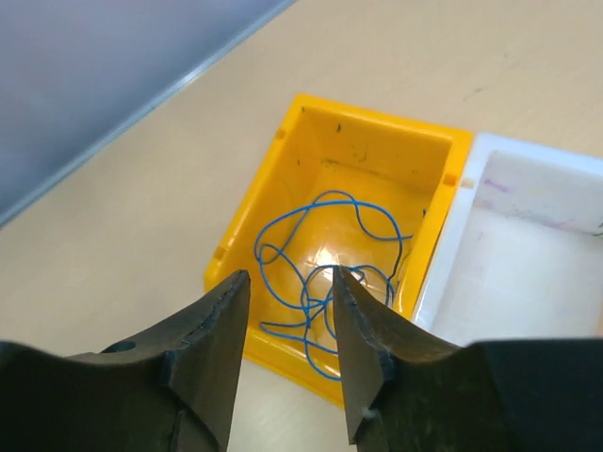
(1) The gripper must shift which way to line up with the yellow plastic bin at (372, 118), left or right? Answer in a sentence.
Solution: In this image, the yellow plastic bin at (372, 118) sits on the gripper's right.
(2) How far should the end effector advance along its axis to be level with the yellow plastic bin at (372, 118) (cm)? Answer in a sentence.
Solution: Measured along the approach axis, the fingertips are short of the yellow plastic bin at (372, 118) by 12.4 cm.
